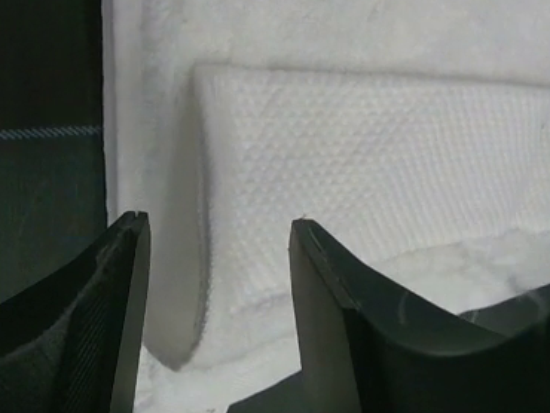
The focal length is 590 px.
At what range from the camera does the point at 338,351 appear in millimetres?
90

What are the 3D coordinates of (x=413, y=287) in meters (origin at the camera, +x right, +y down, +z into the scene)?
(0.064, 0.037, 0.278)

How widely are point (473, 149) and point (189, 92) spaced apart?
0.424 ft

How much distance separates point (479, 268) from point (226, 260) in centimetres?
18.0

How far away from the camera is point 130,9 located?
0.145 meters

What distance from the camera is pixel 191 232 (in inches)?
7.65

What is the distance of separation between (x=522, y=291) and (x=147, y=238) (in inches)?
11.30

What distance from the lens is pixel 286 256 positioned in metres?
0.196

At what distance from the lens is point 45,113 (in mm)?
160

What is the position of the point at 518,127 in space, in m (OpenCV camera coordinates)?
(0.103, -0.034, 0.253)

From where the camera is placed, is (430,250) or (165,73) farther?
(430,250)

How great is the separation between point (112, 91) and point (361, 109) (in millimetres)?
86

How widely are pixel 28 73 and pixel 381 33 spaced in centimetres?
11.3

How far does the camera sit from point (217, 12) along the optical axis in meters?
0.158

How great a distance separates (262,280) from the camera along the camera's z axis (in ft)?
0.630

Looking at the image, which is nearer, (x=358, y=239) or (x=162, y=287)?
(x=162, y=287)

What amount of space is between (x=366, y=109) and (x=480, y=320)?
0.205 m

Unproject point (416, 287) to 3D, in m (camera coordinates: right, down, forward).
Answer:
(0.065, 0.037, 0.279)

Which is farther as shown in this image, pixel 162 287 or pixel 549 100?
pixel 549 100

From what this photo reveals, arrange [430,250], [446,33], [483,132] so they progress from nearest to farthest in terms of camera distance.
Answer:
[446,33], [483,132], [430,250]

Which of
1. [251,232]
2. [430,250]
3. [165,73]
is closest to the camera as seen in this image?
[165,73]

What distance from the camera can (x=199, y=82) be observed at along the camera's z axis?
0.167 metres

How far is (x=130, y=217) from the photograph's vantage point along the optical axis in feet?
0.454
